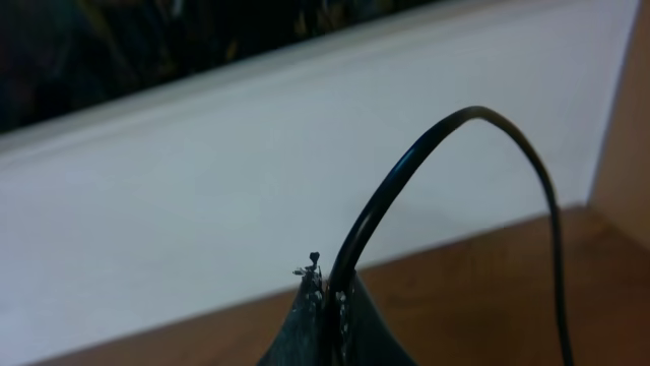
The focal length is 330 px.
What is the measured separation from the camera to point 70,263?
0.486m

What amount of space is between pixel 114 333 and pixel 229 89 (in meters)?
0.489

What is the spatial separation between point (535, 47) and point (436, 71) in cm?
13.7

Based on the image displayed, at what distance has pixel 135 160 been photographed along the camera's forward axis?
1.385 feet

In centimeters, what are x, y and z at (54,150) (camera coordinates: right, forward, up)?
(-32.9, 40.1, 3.8)

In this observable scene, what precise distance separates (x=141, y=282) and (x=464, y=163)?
545 mm

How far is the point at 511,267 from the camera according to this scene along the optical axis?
0.534 metres

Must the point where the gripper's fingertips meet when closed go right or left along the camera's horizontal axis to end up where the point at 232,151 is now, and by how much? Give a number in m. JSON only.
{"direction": "left", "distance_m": 0.119}

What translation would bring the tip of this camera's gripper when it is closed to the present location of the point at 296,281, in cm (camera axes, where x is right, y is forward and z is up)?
(-4.5, 48.4, -14.0)

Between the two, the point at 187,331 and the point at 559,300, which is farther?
the point at 187,331

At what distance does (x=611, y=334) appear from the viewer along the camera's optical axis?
1.385 ft

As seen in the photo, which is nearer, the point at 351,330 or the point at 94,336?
the point at 351,330

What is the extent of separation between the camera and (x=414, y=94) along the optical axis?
1.429 feet

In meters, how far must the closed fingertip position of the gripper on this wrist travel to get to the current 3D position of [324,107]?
0.357

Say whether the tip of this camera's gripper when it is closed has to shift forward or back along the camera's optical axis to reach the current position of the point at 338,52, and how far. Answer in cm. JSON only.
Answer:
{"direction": "forward", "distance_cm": 30.6}

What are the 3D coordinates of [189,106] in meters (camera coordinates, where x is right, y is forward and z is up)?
(-0.162, 0.401, 0.092)

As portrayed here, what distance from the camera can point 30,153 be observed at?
1.306ft

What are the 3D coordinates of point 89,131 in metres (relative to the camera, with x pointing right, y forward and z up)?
(-0.283, 0.398, 0.061)

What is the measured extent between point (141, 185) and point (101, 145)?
6.9 cm

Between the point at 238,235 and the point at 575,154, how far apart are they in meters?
0.559

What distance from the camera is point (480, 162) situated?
1.690 feet

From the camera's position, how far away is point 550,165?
53.7cm

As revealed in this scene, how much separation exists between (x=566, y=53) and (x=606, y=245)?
0.317 m

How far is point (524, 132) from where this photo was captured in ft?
1.628

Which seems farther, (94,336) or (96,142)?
(94,336)

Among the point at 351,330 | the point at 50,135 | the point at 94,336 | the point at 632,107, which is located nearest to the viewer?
the point at 351,330

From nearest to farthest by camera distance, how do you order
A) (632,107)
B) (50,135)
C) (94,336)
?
(50,135) < (632,107) < (94,336)
